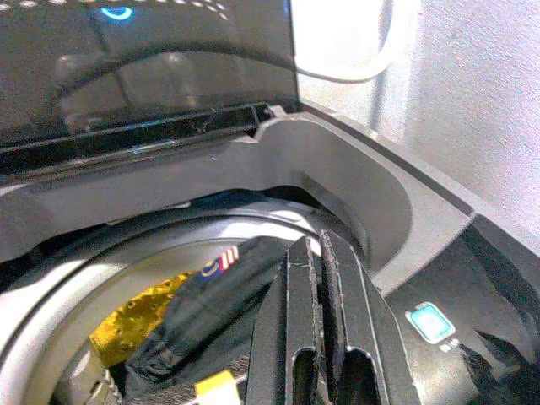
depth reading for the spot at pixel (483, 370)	145 millimetres
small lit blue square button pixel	(430, 322)
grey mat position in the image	not in this picture
